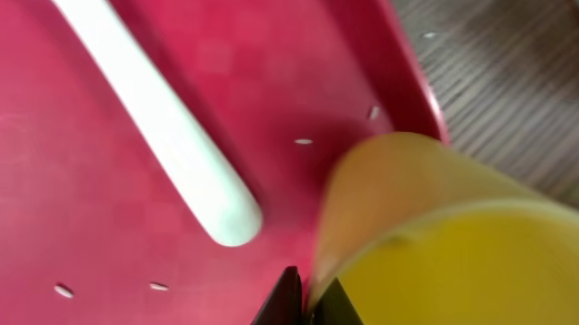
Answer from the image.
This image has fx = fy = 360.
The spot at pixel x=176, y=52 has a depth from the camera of 12.5 cm.
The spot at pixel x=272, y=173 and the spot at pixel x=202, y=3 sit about 6.8 cm from each other.
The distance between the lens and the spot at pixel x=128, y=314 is 14.8 cm.
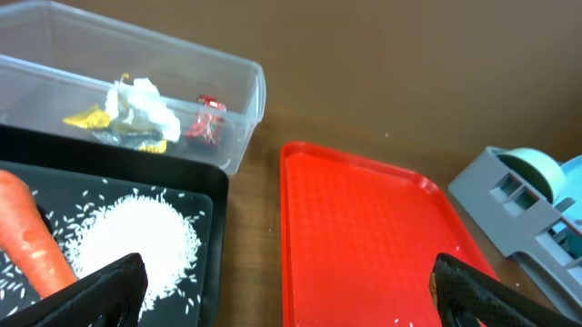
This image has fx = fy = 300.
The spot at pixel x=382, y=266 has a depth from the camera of 35.3 cm.
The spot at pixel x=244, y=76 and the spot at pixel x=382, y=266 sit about 34.1 cm from each other.
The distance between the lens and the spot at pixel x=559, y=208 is 49.1 cm.
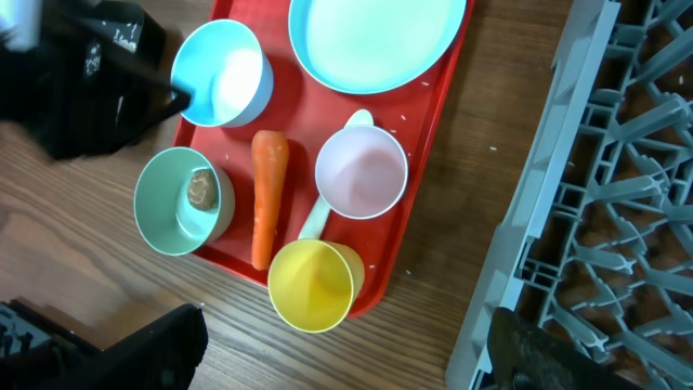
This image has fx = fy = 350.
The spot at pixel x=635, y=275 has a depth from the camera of 28.1 cm.
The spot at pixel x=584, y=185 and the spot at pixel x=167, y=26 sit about 52.0 cm from each other.
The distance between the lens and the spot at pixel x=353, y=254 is 34.6 cm.
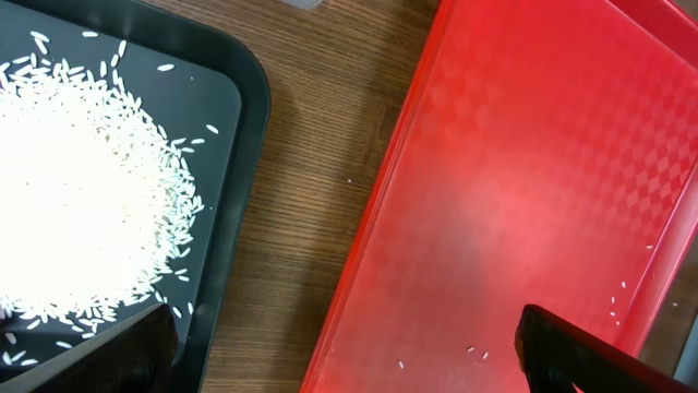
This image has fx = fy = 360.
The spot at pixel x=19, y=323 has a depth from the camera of 16.7 cm.
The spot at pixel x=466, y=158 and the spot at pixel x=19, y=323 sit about 25.5 cm from each other.
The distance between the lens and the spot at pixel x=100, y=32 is 15.3 cm.
